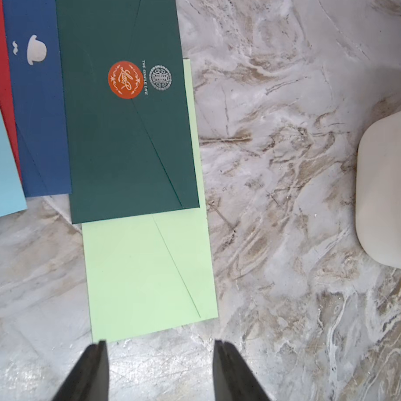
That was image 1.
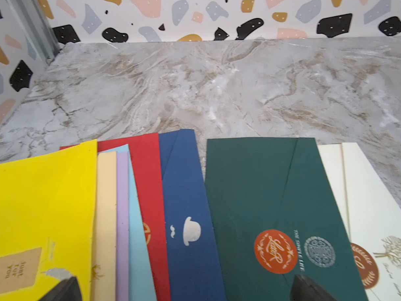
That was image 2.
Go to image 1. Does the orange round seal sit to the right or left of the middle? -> left
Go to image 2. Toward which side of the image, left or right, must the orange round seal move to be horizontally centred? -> left
